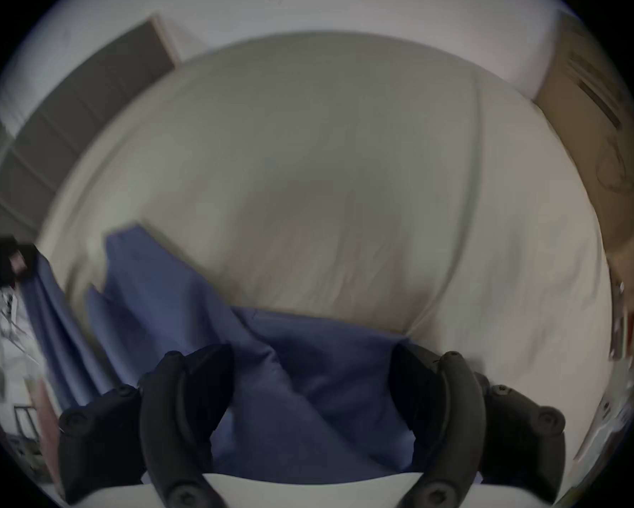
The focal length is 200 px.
depth of pixel 190,180 ... 0.119 m
depth of pixel 315,85 ... 0.151 m
depth of pixel 420,337 ... 0.077 m
depth of pixel 394,417 ... 0.057 m
depth of pixel 297,180 ... 0.110 m
depth of pixel 257,344 ... 0.066 m
